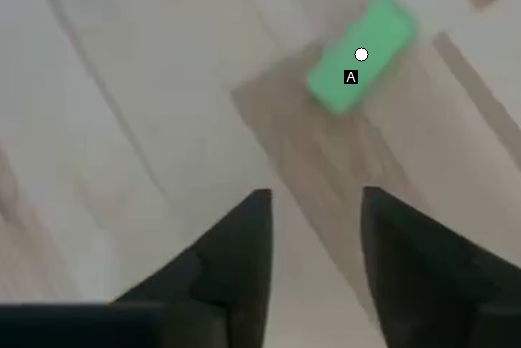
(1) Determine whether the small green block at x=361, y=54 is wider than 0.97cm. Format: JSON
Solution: {"estimate": true}
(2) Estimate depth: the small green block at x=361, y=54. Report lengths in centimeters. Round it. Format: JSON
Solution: {"estimate_cm": 20}
